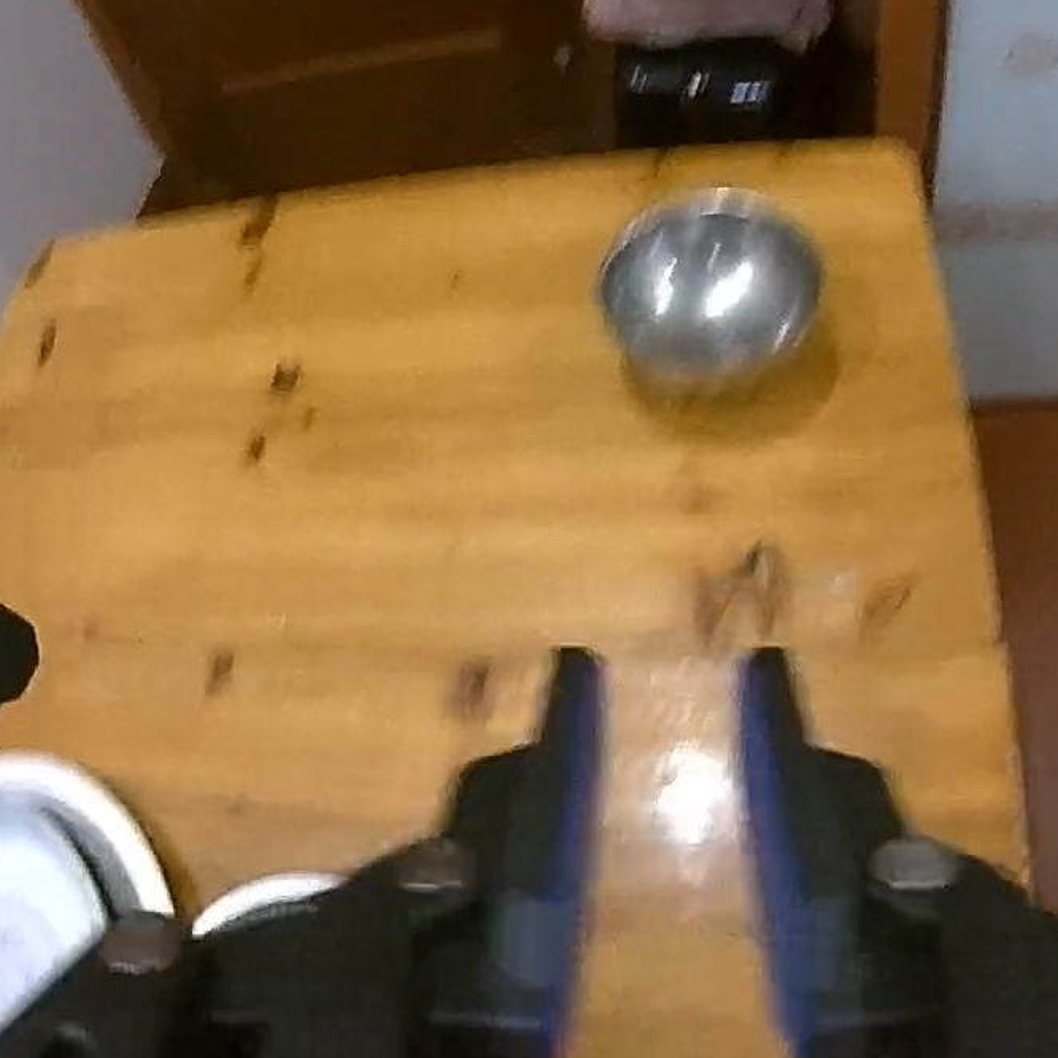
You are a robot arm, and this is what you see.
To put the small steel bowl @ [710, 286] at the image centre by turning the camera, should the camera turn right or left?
right

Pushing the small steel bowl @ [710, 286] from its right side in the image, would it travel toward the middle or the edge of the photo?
the middle

